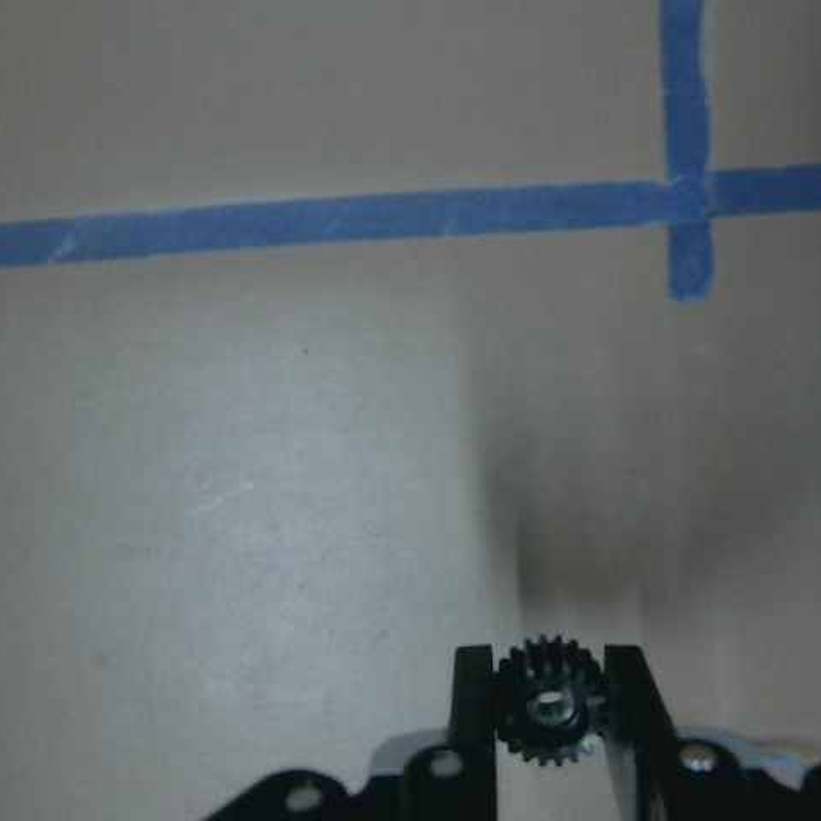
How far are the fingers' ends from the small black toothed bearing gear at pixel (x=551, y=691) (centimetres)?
The fingertips are 1.5 centimetres from the small black toothed bearing gear at pixel (x=551, y=691).
